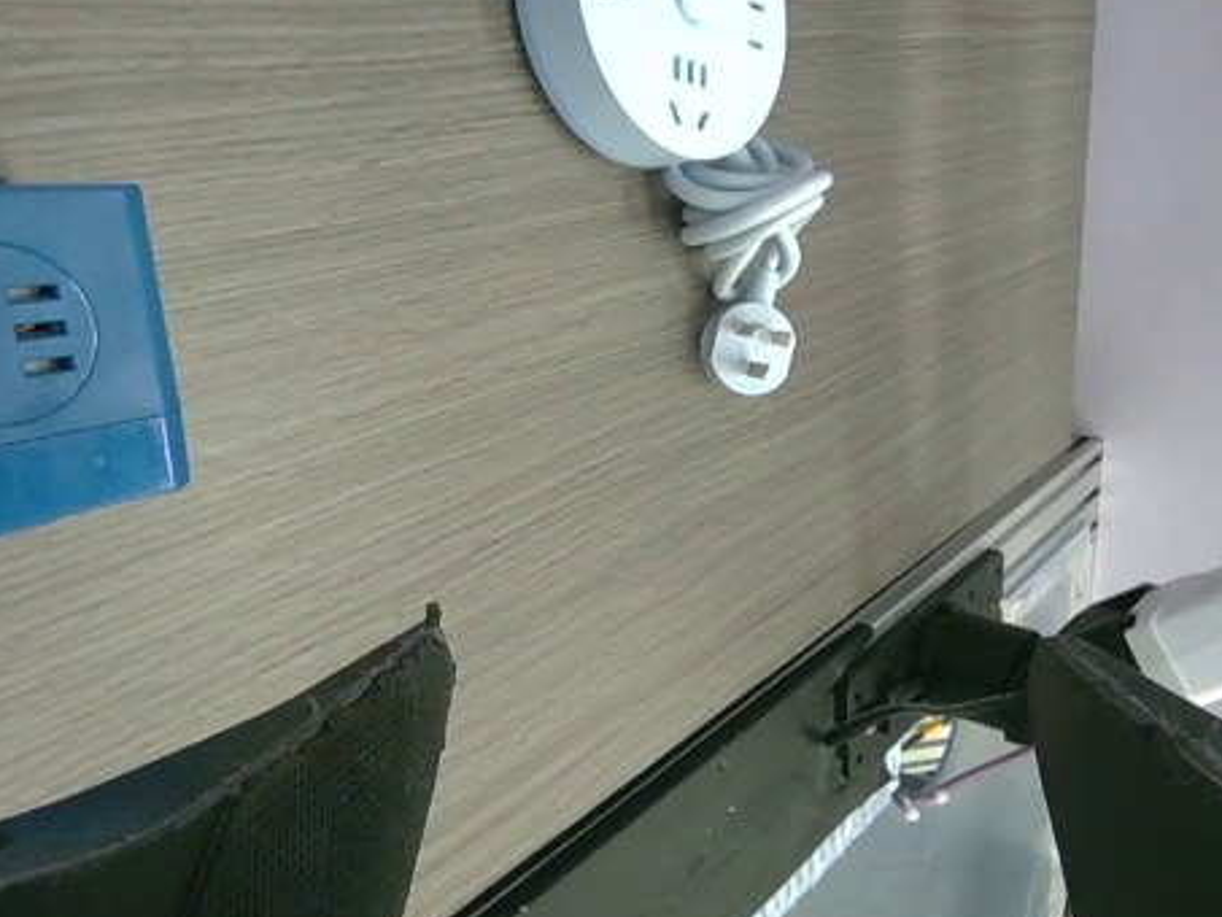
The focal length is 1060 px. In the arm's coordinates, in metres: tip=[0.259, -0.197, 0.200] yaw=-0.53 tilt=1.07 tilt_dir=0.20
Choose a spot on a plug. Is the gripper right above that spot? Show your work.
Plug: pixel (748, 343)
Where the gripper would land: (124, 472)
Offset right in the picture ~ 0.224 m
Offset up in the picture ~ 0.015 m
Picture right, in the arm's axes = (cos(yaw), sin(yaw)) = (cos(-0.53), sin(-0.53)) = (0.863, -0.506)
Picture up, in the arm's axes = (-sin(yaw), cos(yaw)) = (0.506, 0.863)
Move = offset right * picture right + offset up * picture up = 0.224 * (0.863, -0.506) + 0.015 * (0.506, 0.863) = (0.201, -0.100) m
Target = tip + move = (0.259, -0.197) + (0.201, -0.100) = (0.460, -0.297) m
Length of the move = sqrt(0.201**2 + (-0.100)**2) = 0.225 m
Lined up (within 0.02 m)? 0.225 >= 0.02, so no
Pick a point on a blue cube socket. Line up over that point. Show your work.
Blue cube socket: pixel (41, 376)
Where the gripper would land: (124, 472)
Offset right in the picture ~ -0.035 m
Offset up in the picture ~ 0.032 m
Picture right, in the arm's axes = (cos(yaw), sin(yaw)) = (cos(-0.53), sin(-0.53)) = (0.863, -0.506)
Picture up, in the arm's axes = (-sin(yaw), cos(yaw)) = (0.506, 0.863)
Move = offset right * picture right + offset up * picture up = -0.035 * (0.863, -0.506) + 0.032 * (0.506, 0.863) = (-0.014, 0.045) m
Target = tip + move = (0.259, -0.197) + (-0.014, 0.045) = (0.245, -0.152) m
Length of the move = sqrt((-0.014)**2 + 0.045**2) = 0.047 m
Already lined up (within 0.02 m)? 0.047 >= 0.02, so no
